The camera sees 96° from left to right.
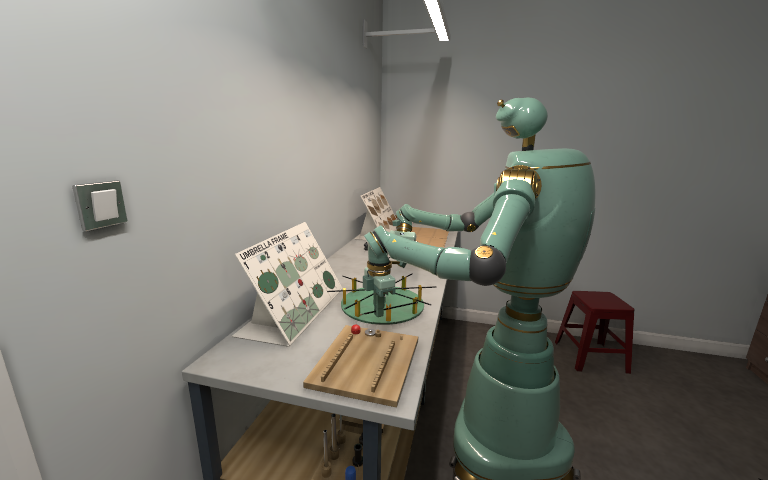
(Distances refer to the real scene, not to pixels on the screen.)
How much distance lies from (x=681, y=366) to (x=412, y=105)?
248.1cm

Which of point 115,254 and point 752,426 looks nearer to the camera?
point 115,254

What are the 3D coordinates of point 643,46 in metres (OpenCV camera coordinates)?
(1.535, -1.144, 2.069)

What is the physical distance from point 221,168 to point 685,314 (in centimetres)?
296.8

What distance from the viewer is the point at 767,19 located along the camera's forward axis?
6.247 feet

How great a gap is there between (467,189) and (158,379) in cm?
216.2

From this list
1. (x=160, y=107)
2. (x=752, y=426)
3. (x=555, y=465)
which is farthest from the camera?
(x=752, y=426)

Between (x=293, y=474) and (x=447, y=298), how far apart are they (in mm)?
1947

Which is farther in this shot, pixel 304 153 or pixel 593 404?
pixel 593 404

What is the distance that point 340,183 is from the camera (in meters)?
1.890

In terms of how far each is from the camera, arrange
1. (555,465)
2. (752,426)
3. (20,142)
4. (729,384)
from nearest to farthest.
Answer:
(20,142) → (555,465) → (752,426) → (729,384)

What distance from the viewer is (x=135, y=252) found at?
0.761 metres

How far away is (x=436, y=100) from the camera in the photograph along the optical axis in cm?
243.3

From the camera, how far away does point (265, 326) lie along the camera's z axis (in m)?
1.101

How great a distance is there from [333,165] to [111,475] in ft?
4.571

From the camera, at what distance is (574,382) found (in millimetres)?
2093

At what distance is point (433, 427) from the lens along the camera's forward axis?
5.725 ft

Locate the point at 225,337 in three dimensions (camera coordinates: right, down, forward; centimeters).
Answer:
(-47.2, 29.1, 104.3)

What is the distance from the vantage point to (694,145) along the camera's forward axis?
83.91 inches

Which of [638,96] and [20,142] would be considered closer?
[20,142]

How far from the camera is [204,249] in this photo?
95.9 centimetres

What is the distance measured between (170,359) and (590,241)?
8.248ft

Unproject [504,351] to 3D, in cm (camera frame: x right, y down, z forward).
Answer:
(43.6, 40.4, 126.7)
